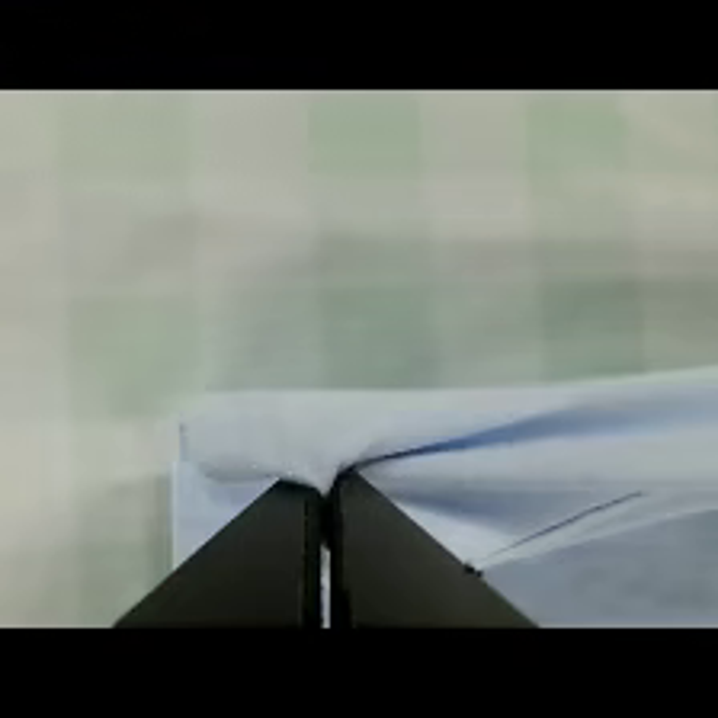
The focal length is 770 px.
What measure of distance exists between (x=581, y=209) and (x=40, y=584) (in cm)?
21.6

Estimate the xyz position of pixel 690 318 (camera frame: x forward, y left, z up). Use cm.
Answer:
(27.7, -12.8, 1.9)

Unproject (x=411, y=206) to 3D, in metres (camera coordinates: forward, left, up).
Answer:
(0.259, -0.026, 0.055)

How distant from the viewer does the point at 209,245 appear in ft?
0.793

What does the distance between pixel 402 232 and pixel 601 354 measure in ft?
0.269

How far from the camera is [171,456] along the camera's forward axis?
0.771ft

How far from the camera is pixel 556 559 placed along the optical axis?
0.831 ft

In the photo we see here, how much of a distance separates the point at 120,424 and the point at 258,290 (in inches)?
2.34

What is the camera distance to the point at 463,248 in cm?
26.1

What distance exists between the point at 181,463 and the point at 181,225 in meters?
0.074

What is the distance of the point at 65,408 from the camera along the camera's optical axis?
22.9cm

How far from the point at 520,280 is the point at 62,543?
17.0 centimetres

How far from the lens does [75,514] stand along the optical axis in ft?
0.748

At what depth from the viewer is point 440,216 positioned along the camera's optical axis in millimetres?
260

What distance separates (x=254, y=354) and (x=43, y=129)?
0.304 ft

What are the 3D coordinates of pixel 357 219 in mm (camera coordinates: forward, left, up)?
(254, -7, 50)

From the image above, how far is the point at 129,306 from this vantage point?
23.5cm

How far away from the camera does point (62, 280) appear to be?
23.1 cm
